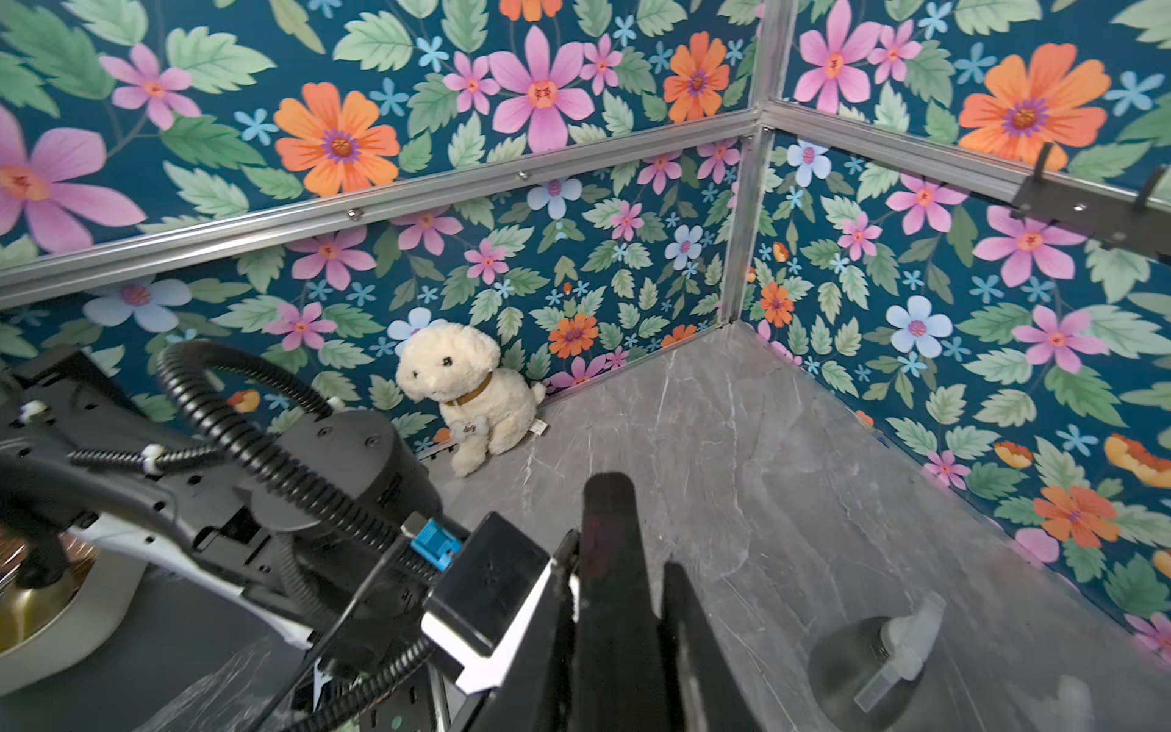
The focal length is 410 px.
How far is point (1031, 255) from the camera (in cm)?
46.2
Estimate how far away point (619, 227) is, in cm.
70.2
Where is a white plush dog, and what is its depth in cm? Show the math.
Pixel: (449, 359)
Opposite edges: (432, 324), (511, 447)
Size in the image = √((511 - 432)² + (447 - 324)²) = 146 px
True size ≈ 21.9 cm
Distance = focal length × true size / size in the image = 410 × 21.9 / 146 = 61.5 cm
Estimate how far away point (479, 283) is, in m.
0.63
